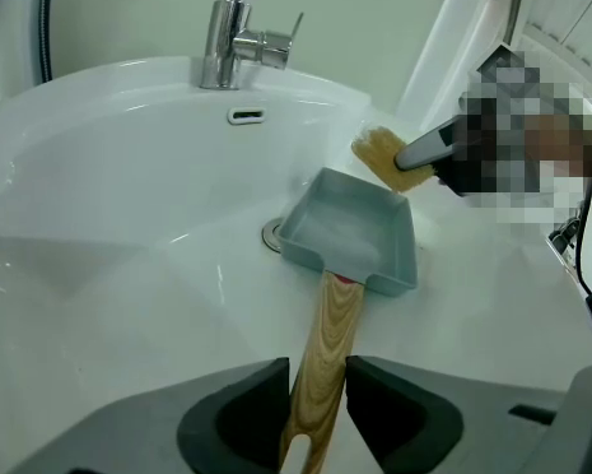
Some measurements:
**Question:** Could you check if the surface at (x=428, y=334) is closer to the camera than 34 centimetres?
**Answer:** yes

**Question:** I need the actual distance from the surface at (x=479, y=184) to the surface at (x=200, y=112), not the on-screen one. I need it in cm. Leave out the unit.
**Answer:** 31.6

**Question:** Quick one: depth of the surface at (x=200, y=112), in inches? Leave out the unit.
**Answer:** 6.7

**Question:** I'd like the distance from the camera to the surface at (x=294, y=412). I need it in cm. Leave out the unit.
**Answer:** 8.1

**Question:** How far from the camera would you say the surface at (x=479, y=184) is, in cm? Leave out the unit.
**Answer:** 17.4

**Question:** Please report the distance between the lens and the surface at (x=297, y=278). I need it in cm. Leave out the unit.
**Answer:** 20.6

